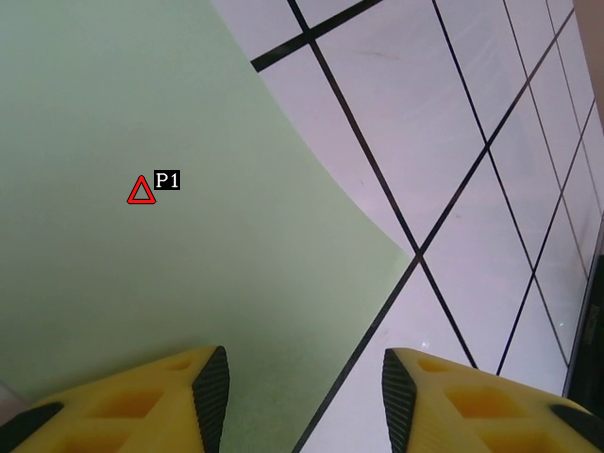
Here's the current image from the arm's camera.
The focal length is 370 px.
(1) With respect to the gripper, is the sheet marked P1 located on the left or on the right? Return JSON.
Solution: {"answer": "left"}
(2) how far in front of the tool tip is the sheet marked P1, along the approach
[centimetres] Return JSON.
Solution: {"answer_cm": 1.6}
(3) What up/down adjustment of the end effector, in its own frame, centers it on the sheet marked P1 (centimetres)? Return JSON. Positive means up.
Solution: {"up_cm": 4.1}
